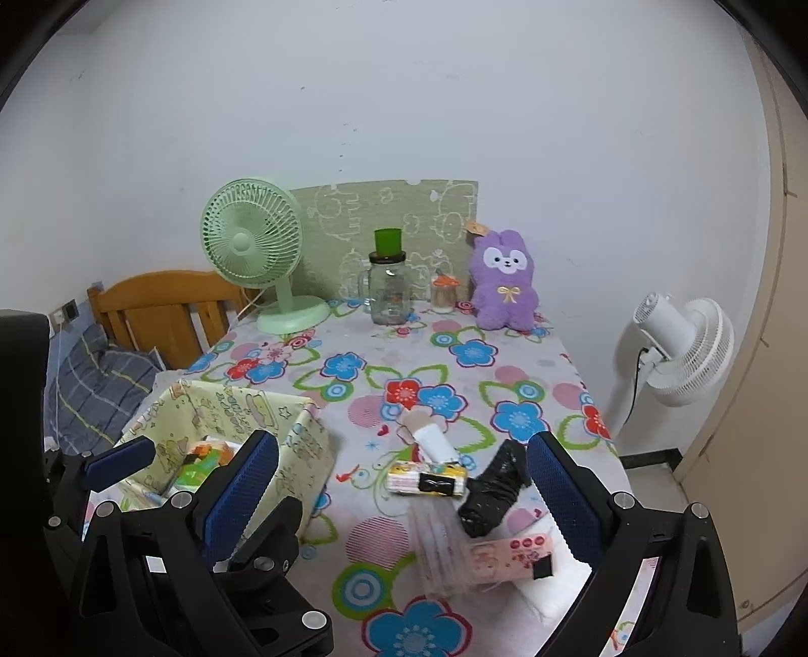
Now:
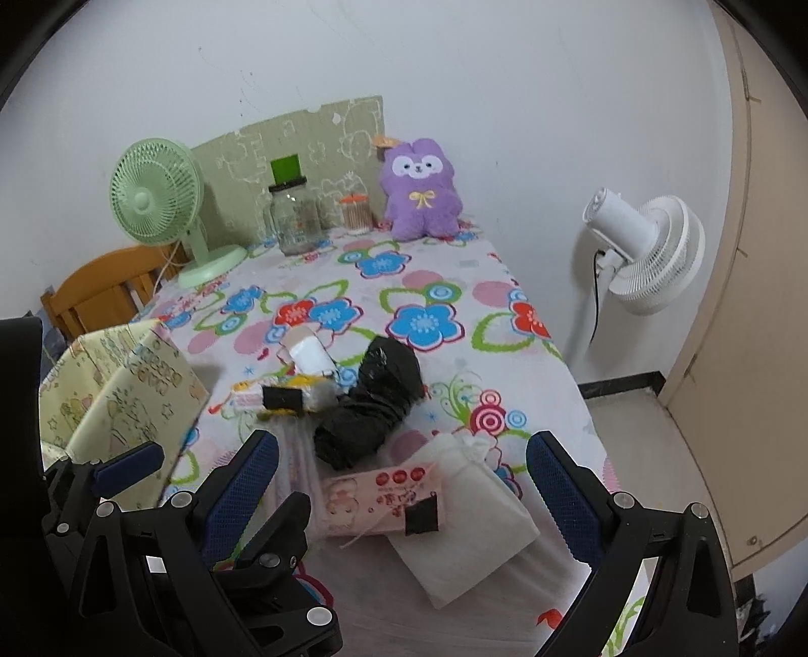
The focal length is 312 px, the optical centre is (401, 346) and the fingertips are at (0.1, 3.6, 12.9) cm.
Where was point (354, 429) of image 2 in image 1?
[492, 509]
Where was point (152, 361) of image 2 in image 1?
[306, 438]
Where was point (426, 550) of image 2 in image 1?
[543, 589]
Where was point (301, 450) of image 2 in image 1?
[448, 523]
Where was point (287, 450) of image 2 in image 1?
[439, 524]
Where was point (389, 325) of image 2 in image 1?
[492, 419]
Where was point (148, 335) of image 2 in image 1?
[303, 415]
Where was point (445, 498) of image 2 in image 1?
[556, 555]
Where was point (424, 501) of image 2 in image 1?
[543, 558]
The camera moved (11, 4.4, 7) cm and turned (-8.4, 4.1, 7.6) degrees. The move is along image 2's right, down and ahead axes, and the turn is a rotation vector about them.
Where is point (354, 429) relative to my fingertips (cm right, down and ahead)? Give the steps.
In image 1: (492, 509)
Lens distortion: too large to triangulate
Depth by eye ≈ 19.7 cm
Right of the camera ≈ -3.1 cm
Down from the camera ≈ 5.5 cm
Offset = (right, down, depth) − fingertips = (-3.1, 5.5, 19.7) − (0.1, 3.6, 12.9) = (-3.2, 1.9, 6.8) cm
Between the fingers? no
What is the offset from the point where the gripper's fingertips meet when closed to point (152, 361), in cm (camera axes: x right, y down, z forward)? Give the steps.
In image 1: (306, 438)
Lens distortion: too large to triangulate
Depth by eye ≈ 19.5 cm
Right of the camera ≈ -20.5 cm
Down from the camera ≈ 1.2 cm
Offset = (right, down, depth) − fingertips = (-20.5, 1.2, 19.5) − (0.1, 3.6, 12.9) = (-20.6, -2.4, 6.6) cm
Between the fingers? no
